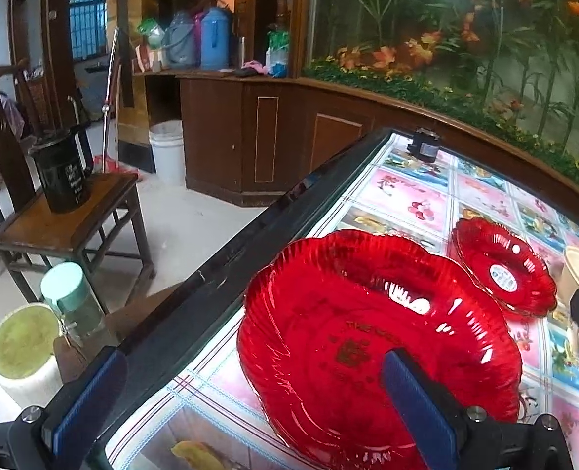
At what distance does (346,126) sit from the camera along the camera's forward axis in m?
1.349

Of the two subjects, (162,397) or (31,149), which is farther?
(31,149)

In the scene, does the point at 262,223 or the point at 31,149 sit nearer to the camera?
the point at 262,223

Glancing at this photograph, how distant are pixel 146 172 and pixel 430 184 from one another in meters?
1.937

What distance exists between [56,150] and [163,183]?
1.221 metres

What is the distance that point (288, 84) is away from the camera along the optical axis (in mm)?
1338

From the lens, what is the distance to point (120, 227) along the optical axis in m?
0.888

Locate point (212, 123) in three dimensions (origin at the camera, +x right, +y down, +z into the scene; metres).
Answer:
(-0.387, -0.589, 1.480)

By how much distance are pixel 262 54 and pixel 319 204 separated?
1.327 metres

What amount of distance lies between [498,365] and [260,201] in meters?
1.580

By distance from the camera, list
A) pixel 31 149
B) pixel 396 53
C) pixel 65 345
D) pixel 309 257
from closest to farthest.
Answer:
pixel 309 257 < pixel 65 345 < pixel 31 149 < pixel 396 53

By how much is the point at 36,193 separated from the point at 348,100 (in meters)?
1.328

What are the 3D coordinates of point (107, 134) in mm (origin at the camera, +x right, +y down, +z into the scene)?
(-1246, -740, 1776)

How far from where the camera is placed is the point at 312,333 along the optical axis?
218 millimetres

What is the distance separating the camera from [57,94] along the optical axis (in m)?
2.361

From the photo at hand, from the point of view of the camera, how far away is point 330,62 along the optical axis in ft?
4.217

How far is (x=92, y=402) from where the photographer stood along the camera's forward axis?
66mm

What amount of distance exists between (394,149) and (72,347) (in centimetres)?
66.0

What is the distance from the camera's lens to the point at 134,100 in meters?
1.716

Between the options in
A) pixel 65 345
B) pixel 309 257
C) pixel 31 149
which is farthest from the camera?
pixel 31 149

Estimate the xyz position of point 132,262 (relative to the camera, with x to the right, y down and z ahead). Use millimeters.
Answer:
(-684, 111, 1203)

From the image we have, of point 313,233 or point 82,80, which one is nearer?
point 313,233

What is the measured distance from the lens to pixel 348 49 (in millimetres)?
1213
